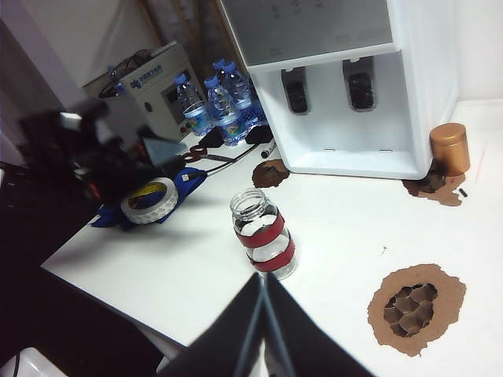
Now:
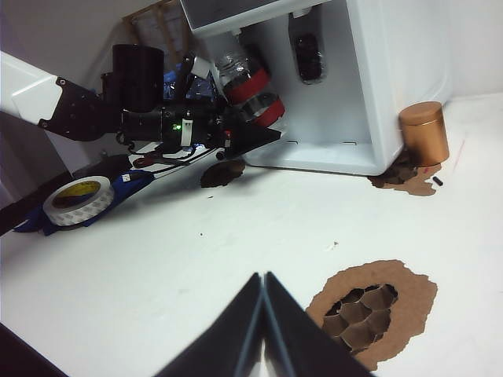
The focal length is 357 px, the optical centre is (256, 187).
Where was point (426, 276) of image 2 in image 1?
[457, 278]
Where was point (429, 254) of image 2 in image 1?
[459, 259]
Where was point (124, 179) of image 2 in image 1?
[184, 179]
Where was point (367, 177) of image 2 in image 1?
[402, 181]
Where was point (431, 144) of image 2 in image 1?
[458, 160]
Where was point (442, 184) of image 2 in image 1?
[466, 195]
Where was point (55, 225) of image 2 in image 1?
[133, 223]
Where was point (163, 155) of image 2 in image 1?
[208, 149]
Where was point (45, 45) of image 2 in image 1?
[58, 22]
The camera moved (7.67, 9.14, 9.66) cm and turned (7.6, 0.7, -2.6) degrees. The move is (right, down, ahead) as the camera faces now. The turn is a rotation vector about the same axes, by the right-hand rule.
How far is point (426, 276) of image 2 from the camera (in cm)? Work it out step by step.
In image 1: (457, 278)
Lens distortion: small
With the camera's turn undone = (457, 278) rotated by (-7.6, -0.7, 2.6) degrees = (455, 339)
Shift in y = 339 - 276 = 63 px
Pixels from centre = 339 - 187 = 152 px
Depth = (focal length · move down - pixels from centre · move ahead) / shift = (357 · 9.14 - 152 · 9.66) / 63 = (3262.98 - 1468.32) / 63 = 1794.66 / 63 = 28.5 cm
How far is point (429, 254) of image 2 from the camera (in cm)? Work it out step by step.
In image 1: (459, 259)
Lens distortion: small
With the camera's turn undone = (459, 259) rotated by (-7.6, -0.7, 2.6) degrees = (456, 319)
Shift in y = 319 - 254 = 65 px
Pixels from centre = 319 - 187 = 132 px
Depth = (focal length · move down - pixels from centre · move ahead) / shift = (357 · 9.14 - 132 · 9.66) / 65 = (3262.98 - 1275.12) / 65 = 1987.86 / 65 = 30.6 cm
